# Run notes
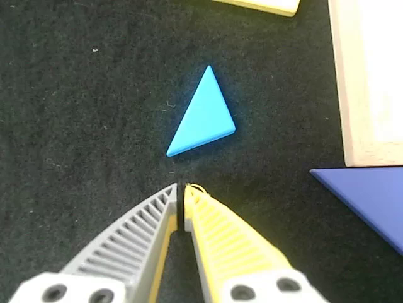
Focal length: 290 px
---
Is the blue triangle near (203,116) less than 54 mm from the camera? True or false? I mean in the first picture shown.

false

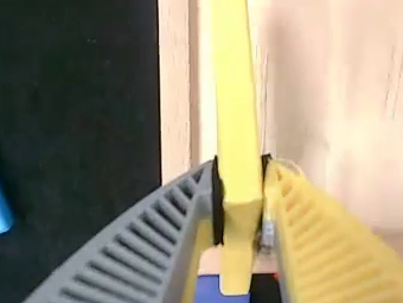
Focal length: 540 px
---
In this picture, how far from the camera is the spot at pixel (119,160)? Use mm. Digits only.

188

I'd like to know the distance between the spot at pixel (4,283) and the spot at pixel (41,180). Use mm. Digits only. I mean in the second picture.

40

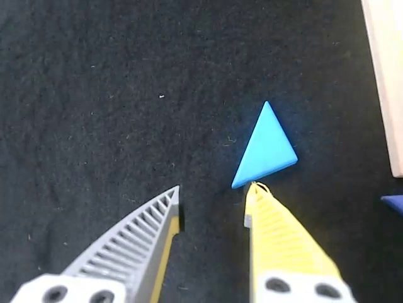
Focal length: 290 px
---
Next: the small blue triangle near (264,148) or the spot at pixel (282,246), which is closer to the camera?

spot at pixel (282,246)

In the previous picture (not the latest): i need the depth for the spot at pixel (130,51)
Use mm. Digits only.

177

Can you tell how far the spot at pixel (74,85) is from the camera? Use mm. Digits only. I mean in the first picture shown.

145

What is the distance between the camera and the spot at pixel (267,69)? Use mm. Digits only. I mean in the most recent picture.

154

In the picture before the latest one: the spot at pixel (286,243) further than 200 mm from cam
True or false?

false

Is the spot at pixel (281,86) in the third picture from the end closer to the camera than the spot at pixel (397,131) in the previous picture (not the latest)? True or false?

true

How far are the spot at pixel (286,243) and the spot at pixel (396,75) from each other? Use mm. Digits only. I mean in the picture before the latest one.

100

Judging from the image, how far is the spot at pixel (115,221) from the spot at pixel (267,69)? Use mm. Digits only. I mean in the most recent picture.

116

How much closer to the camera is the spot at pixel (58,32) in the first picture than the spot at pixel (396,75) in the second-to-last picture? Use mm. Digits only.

30

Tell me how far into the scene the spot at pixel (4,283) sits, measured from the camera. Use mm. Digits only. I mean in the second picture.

201

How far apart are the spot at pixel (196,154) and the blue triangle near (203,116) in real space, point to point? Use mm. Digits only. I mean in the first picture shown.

18

